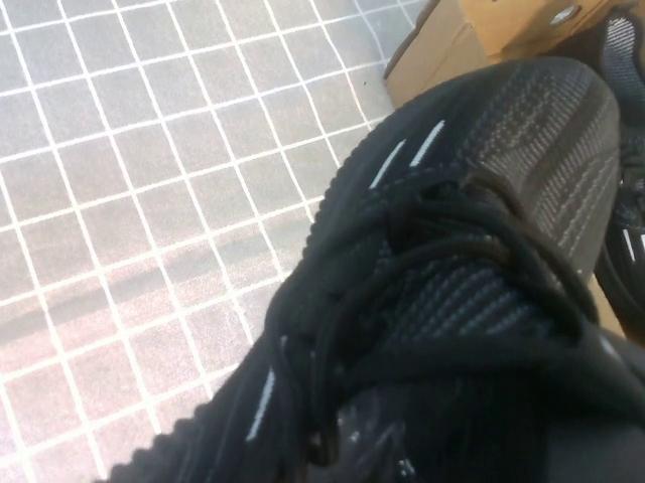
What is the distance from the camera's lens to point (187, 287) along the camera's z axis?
429 mm

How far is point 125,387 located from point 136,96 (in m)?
0.21

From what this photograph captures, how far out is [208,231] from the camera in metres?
0.44

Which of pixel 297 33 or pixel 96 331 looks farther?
pixel 297 33

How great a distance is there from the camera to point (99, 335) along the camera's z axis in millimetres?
406

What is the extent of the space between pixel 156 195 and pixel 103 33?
5.38 inches

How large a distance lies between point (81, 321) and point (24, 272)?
0.163 feet

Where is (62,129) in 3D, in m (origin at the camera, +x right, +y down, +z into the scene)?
(-0.180, -0.086, 0.439)

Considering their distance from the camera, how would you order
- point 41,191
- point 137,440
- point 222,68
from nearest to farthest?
point 137,440
point 41,191
point 222,68

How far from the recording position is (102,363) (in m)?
0.40

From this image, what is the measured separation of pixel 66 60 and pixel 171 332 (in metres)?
0.22

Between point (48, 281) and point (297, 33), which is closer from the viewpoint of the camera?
point (48, 281)

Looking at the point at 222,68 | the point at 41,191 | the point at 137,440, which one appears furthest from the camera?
the point at 222,68

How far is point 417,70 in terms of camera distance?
46.1cm

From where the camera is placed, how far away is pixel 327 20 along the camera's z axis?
521 mm

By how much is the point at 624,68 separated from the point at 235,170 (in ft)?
0.99

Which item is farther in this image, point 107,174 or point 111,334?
point 107,174

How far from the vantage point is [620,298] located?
0.49m

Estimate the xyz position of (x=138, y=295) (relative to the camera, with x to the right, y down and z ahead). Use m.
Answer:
(-0.121, 0.032, 0.419)

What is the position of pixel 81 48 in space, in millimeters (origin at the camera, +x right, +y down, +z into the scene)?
(-175, -151, 460)

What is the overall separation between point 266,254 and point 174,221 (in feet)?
0.23

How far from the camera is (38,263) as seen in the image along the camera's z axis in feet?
1.34

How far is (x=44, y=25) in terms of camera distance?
458 millimetres
